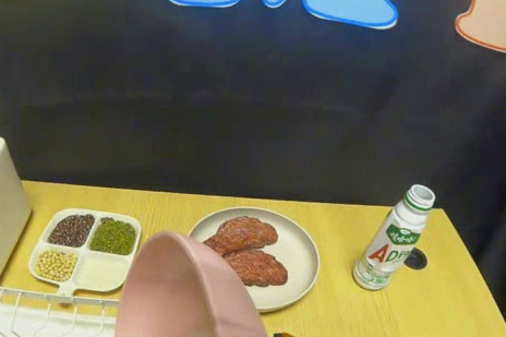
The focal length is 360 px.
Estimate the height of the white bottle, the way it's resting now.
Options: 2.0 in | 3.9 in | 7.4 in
7.4 in
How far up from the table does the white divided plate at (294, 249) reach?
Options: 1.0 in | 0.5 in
1.0 in
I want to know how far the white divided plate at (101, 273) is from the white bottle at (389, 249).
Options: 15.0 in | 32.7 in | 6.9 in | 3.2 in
15.0 in
